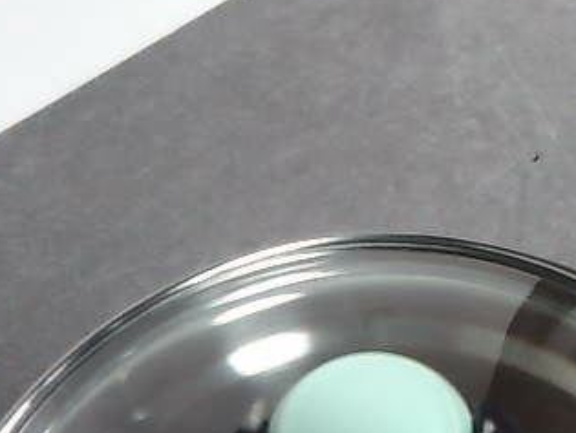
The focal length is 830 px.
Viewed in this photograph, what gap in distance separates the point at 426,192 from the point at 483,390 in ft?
0.86

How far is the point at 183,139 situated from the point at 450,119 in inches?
6.35

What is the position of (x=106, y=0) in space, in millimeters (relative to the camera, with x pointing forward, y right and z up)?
(566, -118, 142)

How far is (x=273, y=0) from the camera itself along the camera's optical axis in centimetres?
62.9

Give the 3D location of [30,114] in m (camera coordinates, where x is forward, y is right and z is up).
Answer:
(0.556, -0.164, 0.065)

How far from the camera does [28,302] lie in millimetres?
425

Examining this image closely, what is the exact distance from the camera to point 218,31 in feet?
1.99

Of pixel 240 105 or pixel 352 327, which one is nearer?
pixel 352 327

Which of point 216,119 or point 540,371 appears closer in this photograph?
point 540,371

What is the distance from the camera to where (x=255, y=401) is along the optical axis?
0.19 metres

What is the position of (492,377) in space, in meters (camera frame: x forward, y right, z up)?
(0.192, 0.048, -0.038)

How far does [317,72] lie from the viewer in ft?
1.80

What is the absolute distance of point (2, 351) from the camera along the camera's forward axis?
40.3 cm

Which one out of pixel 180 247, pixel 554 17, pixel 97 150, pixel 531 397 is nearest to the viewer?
pixel 531 397

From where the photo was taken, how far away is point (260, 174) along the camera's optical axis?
18.80 inches

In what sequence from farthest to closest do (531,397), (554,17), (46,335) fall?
1. (554,17)
2. (46,335)
3. (531,397)

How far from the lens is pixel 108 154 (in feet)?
1.67

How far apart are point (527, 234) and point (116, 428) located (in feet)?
0.92

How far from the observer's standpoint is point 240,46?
58.5cm

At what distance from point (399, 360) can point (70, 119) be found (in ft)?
1.49

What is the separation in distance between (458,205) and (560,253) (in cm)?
6.2

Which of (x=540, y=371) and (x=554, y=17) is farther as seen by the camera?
(x=554, y=17)
